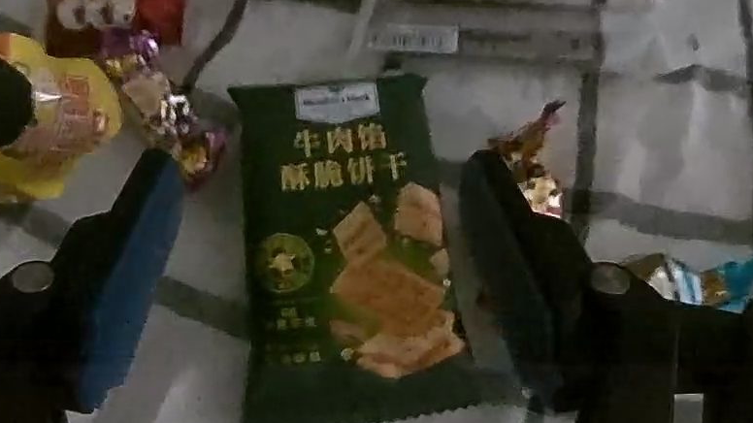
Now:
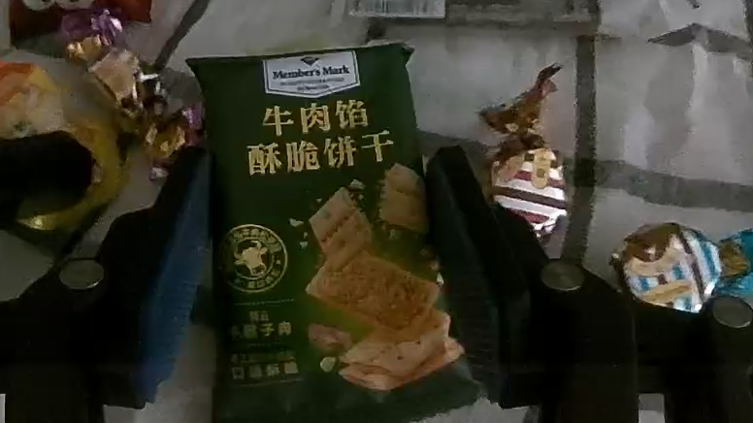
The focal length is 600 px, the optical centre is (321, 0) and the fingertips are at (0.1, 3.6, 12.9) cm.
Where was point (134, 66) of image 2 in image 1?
[165, 87]
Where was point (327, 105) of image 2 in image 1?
[350, 129]
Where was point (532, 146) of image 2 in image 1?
[534, 174]
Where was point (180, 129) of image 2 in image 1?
[201, 148]
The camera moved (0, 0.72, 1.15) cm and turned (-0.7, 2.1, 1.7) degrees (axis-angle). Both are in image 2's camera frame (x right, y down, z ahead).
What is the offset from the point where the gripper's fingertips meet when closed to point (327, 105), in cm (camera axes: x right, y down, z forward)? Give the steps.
In image 1: (350, 129)
Lens distortion: too large to triangulate
Estimated depth ≈ 11.9 cm
Right of the camera = (x - centre x) × depth / focal length = (327 - 321) × 11.9 / 600 = 0.1 cm
Down from the camera = (y - centre y) × depth / focal length = (105 - 0) × 11.9 / 600 = 2.1 cm
Offset = (right, down, depth) - fingertips = (0.1, 2.1, 11.9) - (0.1, 3.6, 12.9) = (0.0, -1.5, -1.0) cm
Between the fingers? maybe
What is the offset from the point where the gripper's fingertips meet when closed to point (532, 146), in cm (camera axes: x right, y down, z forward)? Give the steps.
In image 1: (534, 174)
Lens distortion: too large to triangulate
Estimated depth ≈ 12.7 cm
Right of the camera ≈ 4.8 cm
Down from the camera ≈ 3.3 cm
Offset = (right, down, depth) - fingertips = (4.8, 3.3, 12.7) - (0.1, 3.6, 12.9) = (4.7, -0.3, -0.2) cm
Between the fingers? maybe
